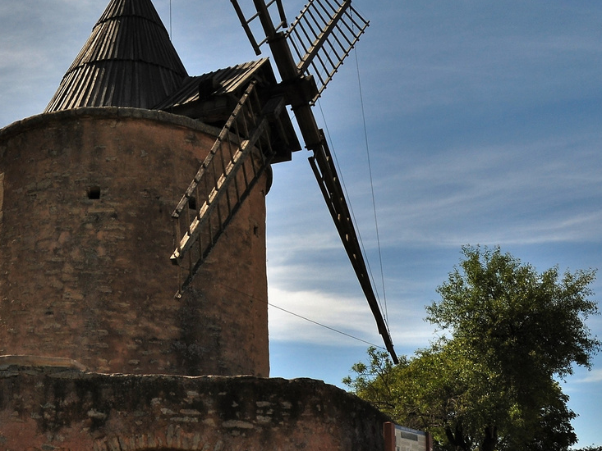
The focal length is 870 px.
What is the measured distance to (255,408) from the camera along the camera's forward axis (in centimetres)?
1058

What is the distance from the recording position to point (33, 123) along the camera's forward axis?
14.5 meters

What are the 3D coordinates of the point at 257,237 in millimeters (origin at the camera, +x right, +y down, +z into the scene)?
(-817, 214, 16183)

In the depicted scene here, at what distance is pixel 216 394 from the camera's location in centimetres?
1044

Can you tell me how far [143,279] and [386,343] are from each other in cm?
845

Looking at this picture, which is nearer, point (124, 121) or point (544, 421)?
point (124, 121)

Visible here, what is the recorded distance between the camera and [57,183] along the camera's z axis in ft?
46.1

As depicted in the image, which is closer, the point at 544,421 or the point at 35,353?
the point at 35,353

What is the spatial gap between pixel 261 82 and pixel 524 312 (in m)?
9.19

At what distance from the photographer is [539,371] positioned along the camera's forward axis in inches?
836

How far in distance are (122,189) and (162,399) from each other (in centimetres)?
485

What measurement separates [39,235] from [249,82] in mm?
4725

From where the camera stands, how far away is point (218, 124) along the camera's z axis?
15.8 metres

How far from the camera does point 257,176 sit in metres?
15.2

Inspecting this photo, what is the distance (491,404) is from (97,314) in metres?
10.9

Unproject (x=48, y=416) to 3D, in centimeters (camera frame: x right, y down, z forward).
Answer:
(-290, 219, 991)

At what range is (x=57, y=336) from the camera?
43.8 ft

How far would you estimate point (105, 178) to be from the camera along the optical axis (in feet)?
46.1

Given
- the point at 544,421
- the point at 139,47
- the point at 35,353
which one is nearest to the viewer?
the point at 35,353

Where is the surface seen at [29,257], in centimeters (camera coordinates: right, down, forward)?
(-437, 53, 1378)

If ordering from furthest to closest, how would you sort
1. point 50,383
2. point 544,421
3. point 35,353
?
point 544,421 → point 35,353 → point 50,383

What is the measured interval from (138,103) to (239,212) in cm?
279
